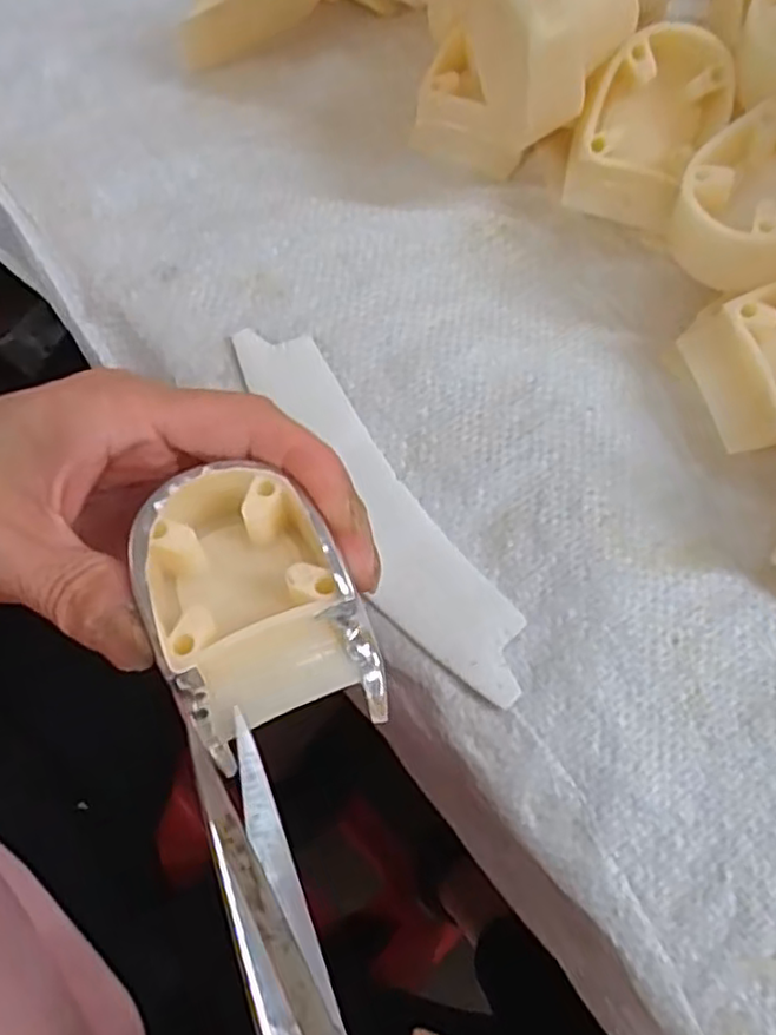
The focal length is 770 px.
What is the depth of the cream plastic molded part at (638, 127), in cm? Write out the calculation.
Endpoints: (705, 29), (594, 216)
Physical size ~ 7.9 cm
Size in the image = sqrt((705 - 594)**2 + (216 - 29)**2) = 217 px
Distance from the camera = focal length * physical size / size in the image = 770 * 7.9 / 217 = 28.0 cm
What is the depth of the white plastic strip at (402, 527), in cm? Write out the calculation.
Endpoints: (237, 332), (517, 700)
Physical size ~ 15.7 cm
Size in the image = sqrt((517 - 237)**2 + (700 - 332)**2) = 462 px
Distance from the camera = focal length * physical size / size in the image = 770 * 15.7 / 462 = 26.2 cm
